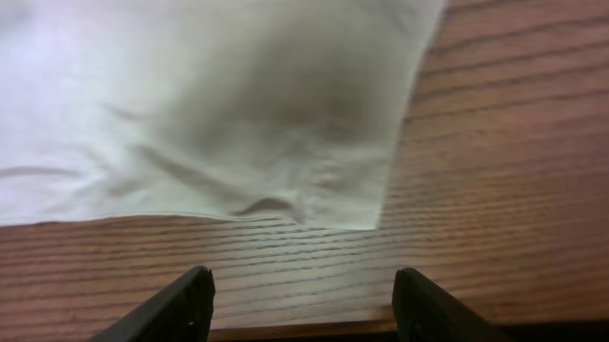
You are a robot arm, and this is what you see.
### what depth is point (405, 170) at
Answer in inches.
5.7 in

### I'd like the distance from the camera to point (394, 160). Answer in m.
0.144 m

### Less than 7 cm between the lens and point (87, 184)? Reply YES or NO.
NO

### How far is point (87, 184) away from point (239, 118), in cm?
7.8 cm

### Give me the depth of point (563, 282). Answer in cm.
17.2 cm

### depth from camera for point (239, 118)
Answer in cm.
13.2 cm

